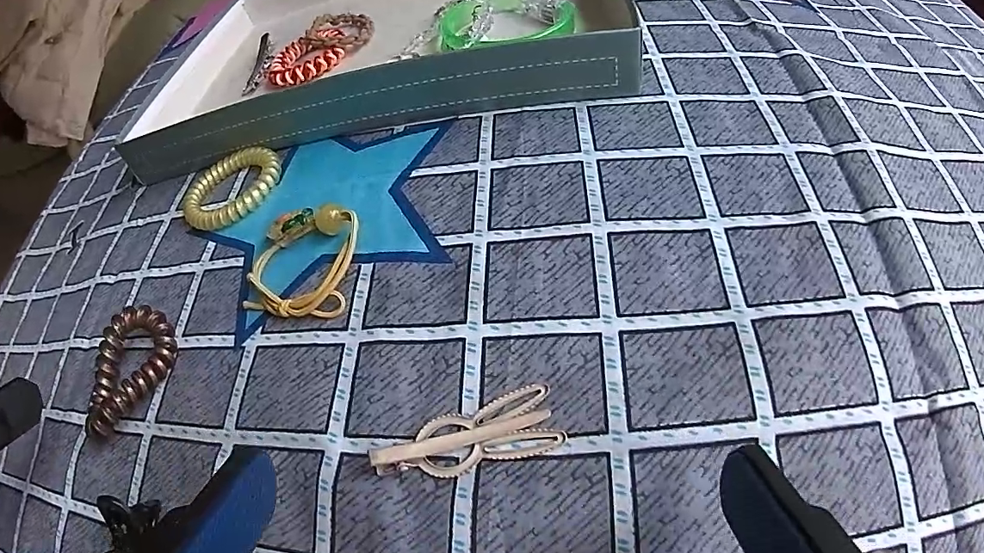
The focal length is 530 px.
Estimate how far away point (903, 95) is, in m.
0.206
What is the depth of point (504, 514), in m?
0.136
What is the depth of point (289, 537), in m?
0.142
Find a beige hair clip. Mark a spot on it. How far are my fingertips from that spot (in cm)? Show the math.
Where the fingertips would meet: pixel (500, 447), depth ≈ 12.9 cm
Beige hair clip: pixel (503, 429), depth ≈ 15.0 cm
Forward = object depth - fingertip depth = 15.0 - 12.9 = 2.1 cm
Right of the fingertips ≈ 0.1 cm
Down from the fingertips ≈ 0.1 cm
Total distance = sqrt(forward^2 + right^2 + down^2) = sqrt(2.1^2 + 0.1^2 + 0.1^2) = 2.1 cm
